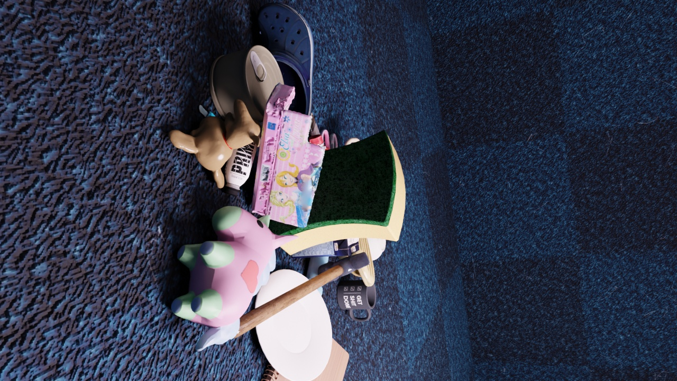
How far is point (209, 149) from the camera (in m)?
0.682
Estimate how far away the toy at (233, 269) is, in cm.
72.1
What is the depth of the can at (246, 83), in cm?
83.6
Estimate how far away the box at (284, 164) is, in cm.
81.5
